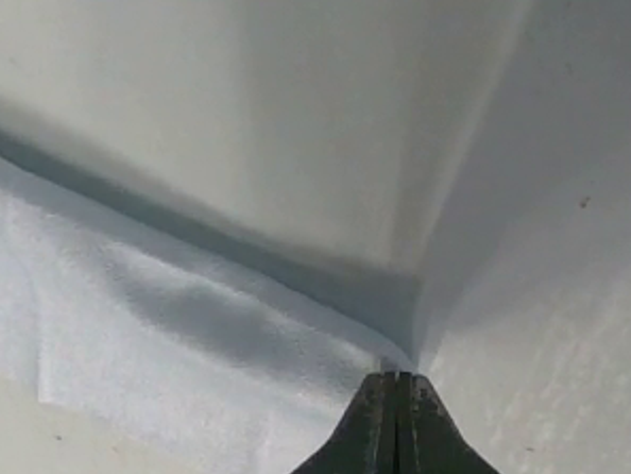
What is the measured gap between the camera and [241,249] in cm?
16.3

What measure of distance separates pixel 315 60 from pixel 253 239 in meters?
0.039

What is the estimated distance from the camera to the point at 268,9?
0.135 meters

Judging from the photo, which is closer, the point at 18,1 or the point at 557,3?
the point at 557,3

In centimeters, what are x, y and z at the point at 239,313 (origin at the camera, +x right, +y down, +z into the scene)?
(-1.5, 1.6, 17.0)

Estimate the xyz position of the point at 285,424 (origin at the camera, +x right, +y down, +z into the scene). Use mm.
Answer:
(-6, 41, 181)

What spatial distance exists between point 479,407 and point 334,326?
0.032m

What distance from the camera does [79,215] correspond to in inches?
6.90

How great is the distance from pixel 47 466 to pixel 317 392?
10.0 centimetres

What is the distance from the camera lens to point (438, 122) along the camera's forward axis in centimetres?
13.3

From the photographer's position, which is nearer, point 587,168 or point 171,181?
point 587,168

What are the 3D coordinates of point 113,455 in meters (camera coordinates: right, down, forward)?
(-0.051, 0.056, 0.216)

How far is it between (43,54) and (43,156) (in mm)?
22

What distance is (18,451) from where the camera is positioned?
23.3 centimetres

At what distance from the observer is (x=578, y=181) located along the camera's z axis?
0.128 metres

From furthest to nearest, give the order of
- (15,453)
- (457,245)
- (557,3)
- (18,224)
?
(15,453) → (18,224) → (457,245) → (557,3)

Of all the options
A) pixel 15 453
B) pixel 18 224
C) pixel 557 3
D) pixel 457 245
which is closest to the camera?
pixel 557 3

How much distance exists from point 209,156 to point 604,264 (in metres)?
0.072

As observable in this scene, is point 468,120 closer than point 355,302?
Yes

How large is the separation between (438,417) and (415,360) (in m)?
0.044

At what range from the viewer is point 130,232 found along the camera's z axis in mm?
172

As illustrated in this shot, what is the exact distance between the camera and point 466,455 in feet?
0.328

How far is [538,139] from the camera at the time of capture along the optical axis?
127mm
